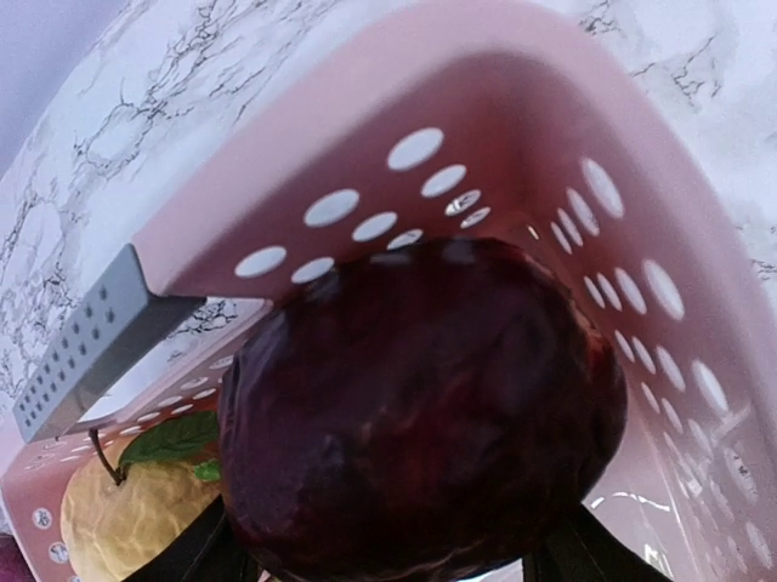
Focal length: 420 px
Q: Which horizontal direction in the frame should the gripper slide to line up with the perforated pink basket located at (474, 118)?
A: Right
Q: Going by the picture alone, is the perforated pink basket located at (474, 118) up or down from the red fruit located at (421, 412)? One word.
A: Up
